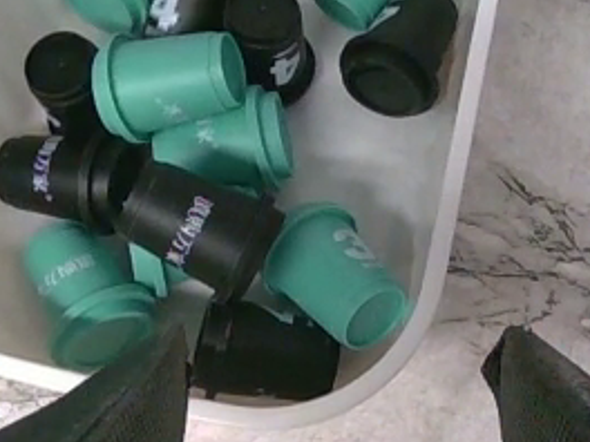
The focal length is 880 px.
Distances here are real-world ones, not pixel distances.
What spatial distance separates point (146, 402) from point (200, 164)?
0.581 feet

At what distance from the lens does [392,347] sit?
0.230 meters

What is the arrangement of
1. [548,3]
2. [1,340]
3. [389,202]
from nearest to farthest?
[1,340] < [389,202] < [548,3]

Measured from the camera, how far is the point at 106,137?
0.952 ft

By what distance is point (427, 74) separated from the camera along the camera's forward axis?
0.960 ft

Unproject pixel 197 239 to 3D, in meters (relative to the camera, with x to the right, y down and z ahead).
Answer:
(-0.027, 0.006, 0.254)

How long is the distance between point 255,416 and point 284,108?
0.133m

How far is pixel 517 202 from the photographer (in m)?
0.313

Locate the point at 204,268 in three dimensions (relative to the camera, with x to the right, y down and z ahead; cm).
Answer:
(-2.6, 1.4, 25.6)

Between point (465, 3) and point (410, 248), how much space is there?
8.8cm

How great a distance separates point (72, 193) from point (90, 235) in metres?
0.015

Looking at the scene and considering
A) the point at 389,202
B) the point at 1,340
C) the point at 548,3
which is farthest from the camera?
the point at 548,3

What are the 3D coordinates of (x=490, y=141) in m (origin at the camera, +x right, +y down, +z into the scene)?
(0.072, -0.029, 0.321)

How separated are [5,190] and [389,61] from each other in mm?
134

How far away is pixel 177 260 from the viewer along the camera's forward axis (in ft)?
0.842

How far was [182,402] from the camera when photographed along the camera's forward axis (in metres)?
0.145

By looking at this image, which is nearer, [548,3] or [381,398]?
[381,398]

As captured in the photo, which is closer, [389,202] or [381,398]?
[381,398]

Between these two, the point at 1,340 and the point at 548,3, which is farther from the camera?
the point at 548,3

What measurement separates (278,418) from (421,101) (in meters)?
0.127

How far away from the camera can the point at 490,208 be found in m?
0.313

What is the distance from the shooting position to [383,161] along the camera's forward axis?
0.320 m

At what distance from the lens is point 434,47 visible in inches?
11.60
